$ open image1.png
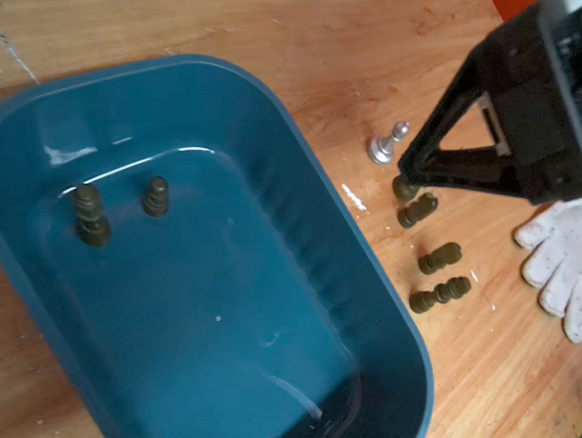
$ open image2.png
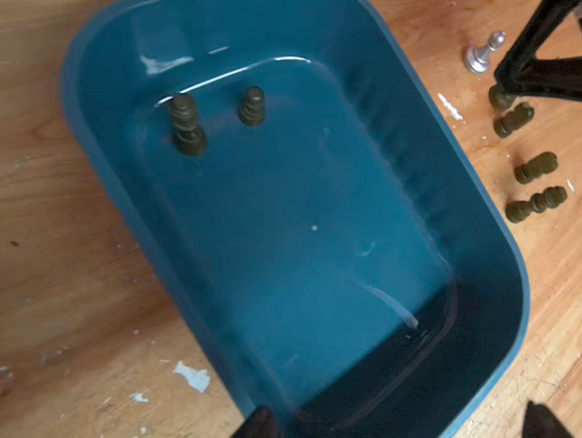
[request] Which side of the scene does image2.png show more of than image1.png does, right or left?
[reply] Left.
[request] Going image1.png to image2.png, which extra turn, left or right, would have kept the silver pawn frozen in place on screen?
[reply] Right.
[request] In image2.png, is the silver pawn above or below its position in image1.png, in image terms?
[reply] Above.
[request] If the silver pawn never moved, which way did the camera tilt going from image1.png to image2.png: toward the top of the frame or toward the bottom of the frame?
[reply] Toward the bottom of the frame.
